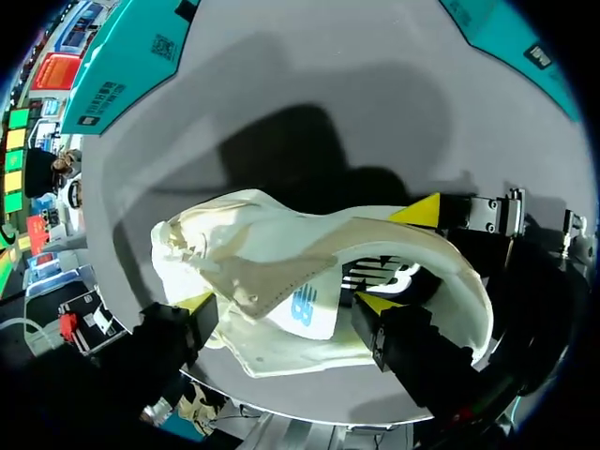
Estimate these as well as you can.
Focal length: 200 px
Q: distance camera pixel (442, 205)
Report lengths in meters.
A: 0.094 meters.
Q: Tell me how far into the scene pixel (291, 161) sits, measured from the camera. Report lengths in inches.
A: 6.7 inches.
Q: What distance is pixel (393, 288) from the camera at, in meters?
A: 0.124 meters.
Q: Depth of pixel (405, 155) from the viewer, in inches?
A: 5.5 inches.
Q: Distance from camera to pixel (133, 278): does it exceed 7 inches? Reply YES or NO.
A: YES.
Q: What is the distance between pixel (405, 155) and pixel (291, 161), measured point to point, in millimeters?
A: 101 millimeters.
